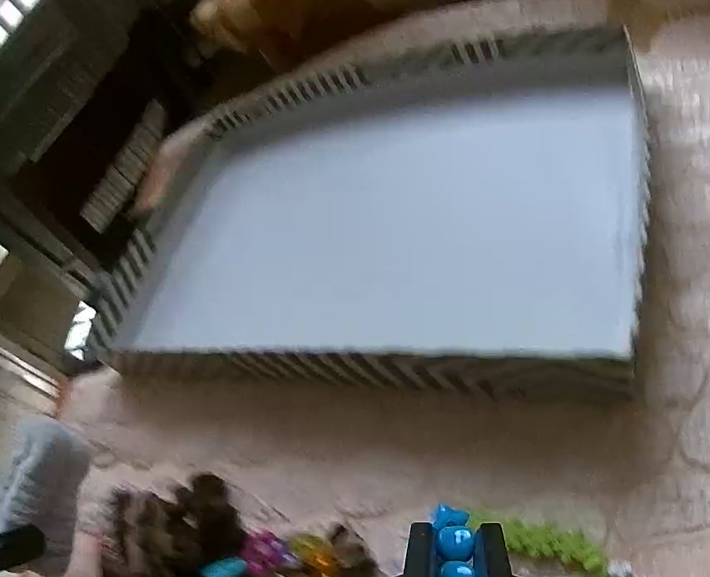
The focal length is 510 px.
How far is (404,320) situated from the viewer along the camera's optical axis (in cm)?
23.1

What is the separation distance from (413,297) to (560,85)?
0.166 metres

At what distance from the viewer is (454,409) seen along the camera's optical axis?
0.642 feet

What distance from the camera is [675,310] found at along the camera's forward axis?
173mm

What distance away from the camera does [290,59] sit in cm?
43.1

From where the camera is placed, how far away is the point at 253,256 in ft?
1.054

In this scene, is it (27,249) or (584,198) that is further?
(27,249)

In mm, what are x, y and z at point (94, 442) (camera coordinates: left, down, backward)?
(183, 93, -311)

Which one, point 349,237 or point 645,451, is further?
point 349,237

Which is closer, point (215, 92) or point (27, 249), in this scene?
point (215, 92)

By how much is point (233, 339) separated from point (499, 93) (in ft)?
0.709

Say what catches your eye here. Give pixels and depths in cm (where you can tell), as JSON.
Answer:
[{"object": "striped tray", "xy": [372, 374], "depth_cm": 20.2}, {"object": "blue bead bracelet", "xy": [455, 570]}]

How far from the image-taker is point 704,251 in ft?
0.595

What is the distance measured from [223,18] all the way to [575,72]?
0.308 metres

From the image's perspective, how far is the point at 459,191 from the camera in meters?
0.264

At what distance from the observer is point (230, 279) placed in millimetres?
321

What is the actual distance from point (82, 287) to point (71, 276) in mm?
51

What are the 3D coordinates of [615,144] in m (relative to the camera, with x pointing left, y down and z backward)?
(-0.128, -0.081, -0.234)
